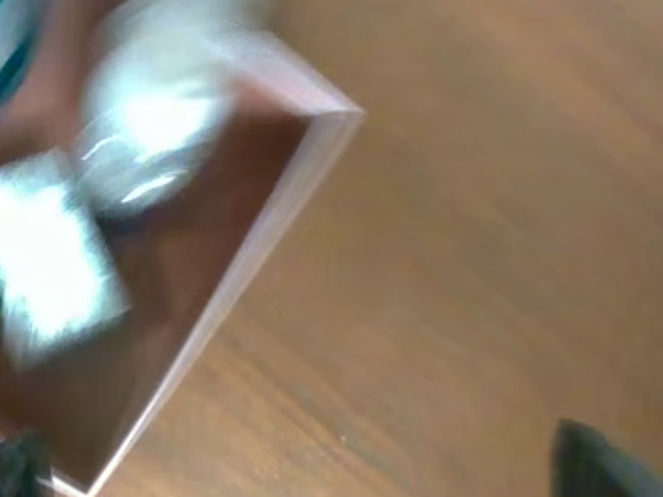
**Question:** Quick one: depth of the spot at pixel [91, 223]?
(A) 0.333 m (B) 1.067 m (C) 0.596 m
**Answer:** (A) 0.333 m

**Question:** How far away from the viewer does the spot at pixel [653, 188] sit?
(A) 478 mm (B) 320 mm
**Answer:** (A) 478 mm

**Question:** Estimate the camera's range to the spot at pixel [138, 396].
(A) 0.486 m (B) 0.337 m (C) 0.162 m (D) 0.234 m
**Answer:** (B) 0.337 m

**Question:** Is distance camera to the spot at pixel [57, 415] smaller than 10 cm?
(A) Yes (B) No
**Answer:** (B) No

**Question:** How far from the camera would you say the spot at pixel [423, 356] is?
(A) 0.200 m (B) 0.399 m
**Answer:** (B) 0.399 m

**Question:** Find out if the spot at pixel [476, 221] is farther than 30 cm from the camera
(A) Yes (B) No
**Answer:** (A) Yes

